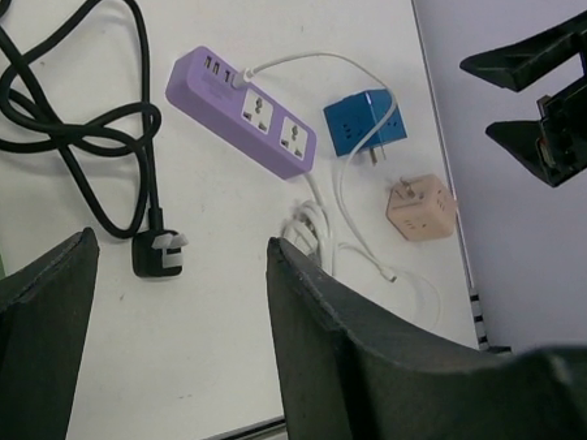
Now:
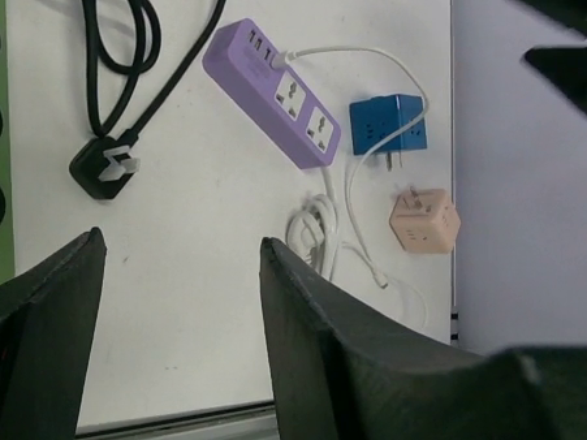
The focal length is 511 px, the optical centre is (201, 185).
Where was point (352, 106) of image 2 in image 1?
[325, 109]
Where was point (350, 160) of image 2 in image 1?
[335, 162]
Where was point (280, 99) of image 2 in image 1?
[248, 116]
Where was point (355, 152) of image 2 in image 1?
[339, 154]
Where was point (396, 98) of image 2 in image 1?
[366, 94]
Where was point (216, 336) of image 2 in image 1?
[227, 358]
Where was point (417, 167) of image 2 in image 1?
[401, 157]
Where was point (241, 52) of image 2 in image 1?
[200, 79]
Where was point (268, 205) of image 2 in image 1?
[257, 220]
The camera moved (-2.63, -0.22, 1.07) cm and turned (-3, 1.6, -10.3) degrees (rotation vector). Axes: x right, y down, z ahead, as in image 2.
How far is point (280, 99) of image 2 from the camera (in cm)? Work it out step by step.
Match in image 1: (248, 116)
Lens distortion: small
Corrected for the turn = (248, 116) rotated by (3, -1.6, 10.3) degrees = (248, 97)
Disparity in x = 248 - 280 = -32 px
Pixels from centre = 248 - 201 = 47 px
Depth = (focal length × move right - pixels from centre × move ahead) / disparity = (511 × (-2.63) - 47 × 1.07) / (-32) = (-1343.93 - 50.29) / (-32) = -1394.22 / (-32) = 43.6 cm
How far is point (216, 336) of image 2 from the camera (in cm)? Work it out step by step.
Match in image 1: (227, 358)
Lens distortion: small
Corrected for the turn = (227, 358) rotated by (3, -1.6, 10.3) degrees = (184, 329)
Disparity in x = 184 - 216 = -32 px
Pixels from centre = 184 - 201 = -17 px
Depth = (focal length × move right - pixels from centre × move ahead) / disparity = (511 × (-2.63) - (-17) × 1.07) / (-32) = (-1343.93 - (-18.19)) / (-32) = -1325.74 / (-32) = 41.4 cm
